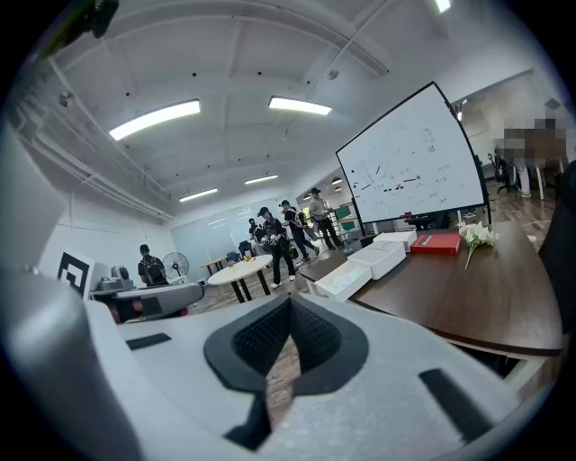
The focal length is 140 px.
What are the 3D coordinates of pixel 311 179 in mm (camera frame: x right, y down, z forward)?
(900, -1723, 4962)

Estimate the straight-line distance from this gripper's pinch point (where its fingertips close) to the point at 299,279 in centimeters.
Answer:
268.9

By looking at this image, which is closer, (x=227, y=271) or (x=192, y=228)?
(x=227, y=271)

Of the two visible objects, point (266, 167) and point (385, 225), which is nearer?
point (385, 225)

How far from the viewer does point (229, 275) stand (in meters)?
1.648

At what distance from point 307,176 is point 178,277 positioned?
5.360 metres

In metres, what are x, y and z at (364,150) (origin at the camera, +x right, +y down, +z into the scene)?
(0.757, -0.732, 1.138)

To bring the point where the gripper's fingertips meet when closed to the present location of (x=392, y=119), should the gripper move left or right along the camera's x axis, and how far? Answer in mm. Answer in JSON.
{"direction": "right", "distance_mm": 868}

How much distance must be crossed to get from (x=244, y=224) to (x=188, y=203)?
7.812 ft

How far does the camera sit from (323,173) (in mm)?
4340

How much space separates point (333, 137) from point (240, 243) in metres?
4.783

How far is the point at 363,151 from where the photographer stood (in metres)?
1.160

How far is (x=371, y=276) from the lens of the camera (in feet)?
1.782

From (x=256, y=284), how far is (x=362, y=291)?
3063 mm

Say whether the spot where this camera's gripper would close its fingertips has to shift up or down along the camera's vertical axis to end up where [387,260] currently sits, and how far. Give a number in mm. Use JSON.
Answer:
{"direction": "down", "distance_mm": 116}

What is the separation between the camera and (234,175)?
16.424 feet

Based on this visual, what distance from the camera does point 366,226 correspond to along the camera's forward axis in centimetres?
356.0

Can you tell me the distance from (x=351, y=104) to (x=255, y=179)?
3695 millimetres

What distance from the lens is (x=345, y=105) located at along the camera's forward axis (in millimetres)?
2684

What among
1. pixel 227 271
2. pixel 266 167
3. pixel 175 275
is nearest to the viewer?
pixel 227 271

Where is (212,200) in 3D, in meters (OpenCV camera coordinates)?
(-2.988, -0.981, 4.949)

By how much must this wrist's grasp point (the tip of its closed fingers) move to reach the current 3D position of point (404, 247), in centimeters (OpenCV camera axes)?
(66.2, 7.2, 51.5)

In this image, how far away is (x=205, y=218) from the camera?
478.2 cm

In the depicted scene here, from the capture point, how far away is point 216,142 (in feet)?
10.387

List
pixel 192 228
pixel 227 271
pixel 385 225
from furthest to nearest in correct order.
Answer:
pixel 192 228
pixel 385 225
pixel 227 271

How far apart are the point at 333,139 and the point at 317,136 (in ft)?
2.281

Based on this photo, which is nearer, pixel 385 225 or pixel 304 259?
pixel 385 225
